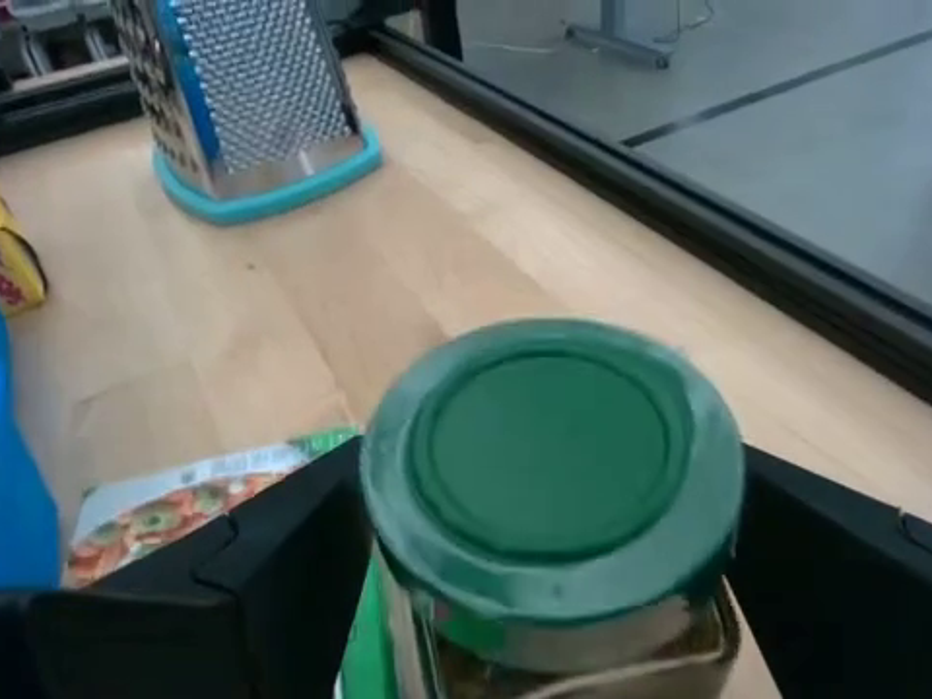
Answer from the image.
<question>Planning a pinch grasp: is the lid located at (552, 474) narrower than the 10 cm finger gap?</question>
<answer>Yes</answer>
